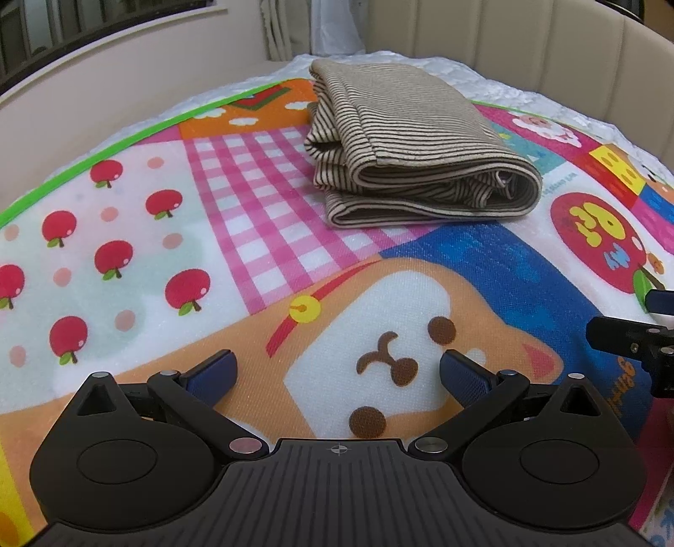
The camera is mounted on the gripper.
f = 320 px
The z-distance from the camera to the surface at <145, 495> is 39 mm.
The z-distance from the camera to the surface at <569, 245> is 197 mm.
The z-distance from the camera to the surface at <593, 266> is 184 mm.
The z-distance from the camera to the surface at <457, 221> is 208 mm.
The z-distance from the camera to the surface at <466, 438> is 61 mm.
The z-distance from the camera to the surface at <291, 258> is 183 mm.
